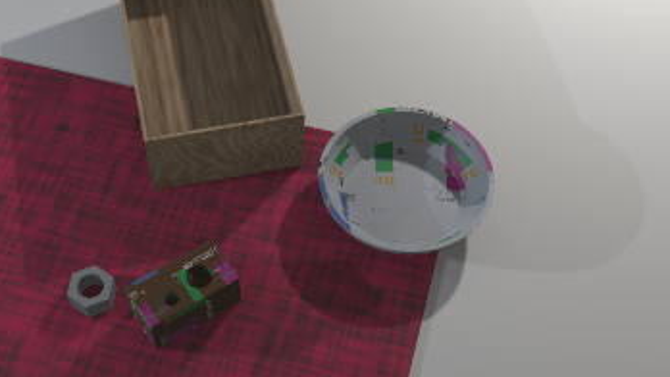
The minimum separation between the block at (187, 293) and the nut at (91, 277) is 0.014 m.
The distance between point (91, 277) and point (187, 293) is 0.086 m.
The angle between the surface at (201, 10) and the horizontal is 0°.
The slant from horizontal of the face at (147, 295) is 1°.
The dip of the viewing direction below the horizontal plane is 55°.
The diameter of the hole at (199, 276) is 0.020 m.
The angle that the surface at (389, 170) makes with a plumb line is 90°.
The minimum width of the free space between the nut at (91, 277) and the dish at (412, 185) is 0.173 m.
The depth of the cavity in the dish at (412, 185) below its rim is 0.026 m.
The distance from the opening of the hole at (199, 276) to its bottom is 0.022 m.
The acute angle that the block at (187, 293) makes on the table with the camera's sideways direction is 35°.
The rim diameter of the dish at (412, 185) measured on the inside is 0.130 m.
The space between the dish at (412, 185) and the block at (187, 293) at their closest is 0.091 m.
